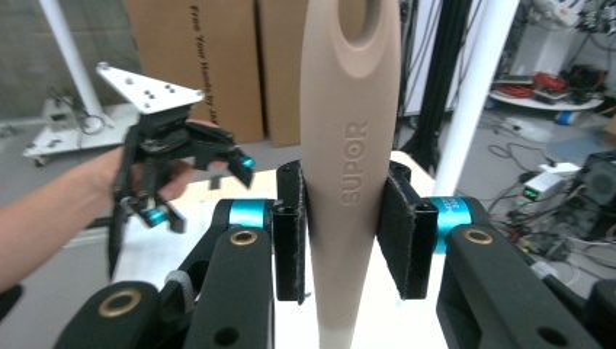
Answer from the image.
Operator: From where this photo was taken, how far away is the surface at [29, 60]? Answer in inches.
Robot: ~80.9 inches
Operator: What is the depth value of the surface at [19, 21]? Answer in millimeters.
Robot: ~1942 millimeters
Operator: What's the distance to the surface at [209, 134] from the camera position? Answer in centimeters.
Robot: ~35.6 centimeters
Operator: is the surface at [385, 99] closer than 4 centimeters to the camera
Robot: no
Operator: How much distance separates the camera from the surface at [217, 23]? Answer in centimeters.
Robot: ~159.9 centimeters
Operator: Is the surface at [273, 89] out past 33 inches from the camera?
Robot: yes
